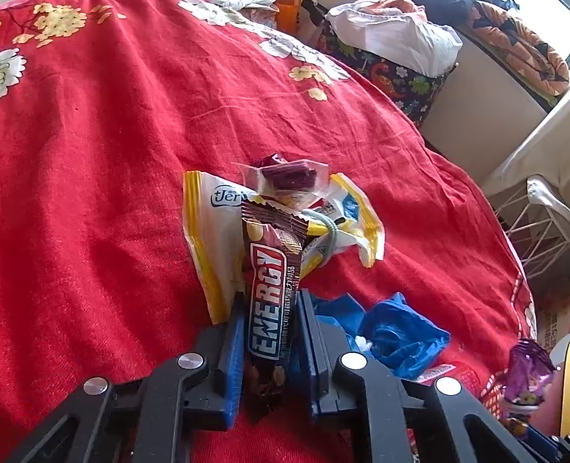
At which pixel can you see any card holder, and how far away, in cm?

I don't see the card holder anywhere in the frame.

Say which is nearer to the lens: the spot at pixel (237, 65) or the spot at pixel (150, 281).

Checking the spot at pixel (237, 65) against the spot at pixel (150, 281), the one with less depth is the spot at pixel (150, 281).

Where in the image do you see any Energy bar wrapper, and how far from the camera (in cm)?

(268, 312), 10cm

